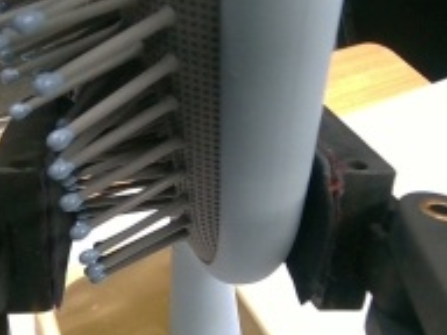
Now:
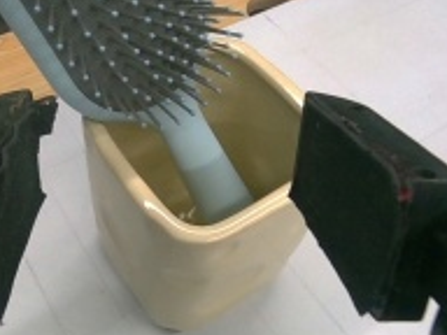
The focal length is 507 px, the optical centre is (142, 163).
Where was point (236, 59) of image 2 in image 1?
hidden
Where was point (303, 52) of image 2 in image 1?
hidden
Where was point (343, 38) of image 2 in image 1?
hidden
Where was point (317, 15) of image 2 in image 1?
hidden
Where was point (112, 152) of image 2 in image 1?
out of view
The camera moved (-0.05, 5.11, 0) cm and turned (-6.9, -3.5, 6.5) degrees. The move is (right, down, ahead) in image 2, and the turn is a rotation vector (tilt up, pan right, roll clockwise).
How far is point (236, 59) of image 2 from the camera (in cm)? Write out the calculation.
Same point in image 1: hidden, so can't triangulate
Depth ≈ 21.5 cm
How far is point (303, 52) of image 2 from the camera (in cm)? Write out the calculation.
Same point in image 1: hidden, so can't triangulate
Depth ≈ 36.8 cm
